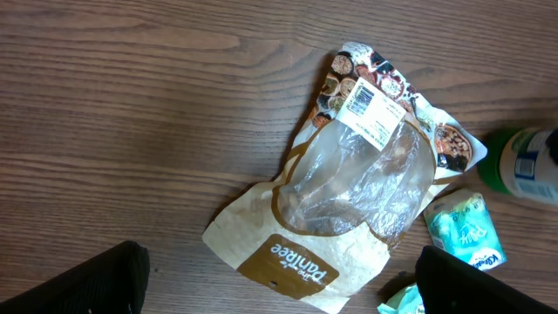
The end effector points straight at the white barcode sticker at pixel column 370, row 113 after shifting 7 cm right and 1 cm up.
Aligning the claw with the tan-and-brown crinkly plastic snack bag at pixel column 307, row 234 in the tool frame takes 2 cm right and 8 cm down.
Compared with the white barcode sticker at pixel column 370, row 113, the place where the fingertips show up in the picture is lower.
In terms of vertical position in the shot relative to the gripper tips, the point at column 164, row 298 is further down.
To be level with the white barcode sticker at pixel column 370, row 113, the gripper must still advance 14 cm.
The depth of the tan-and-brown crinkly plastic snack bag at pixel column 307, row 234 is 22 cm.
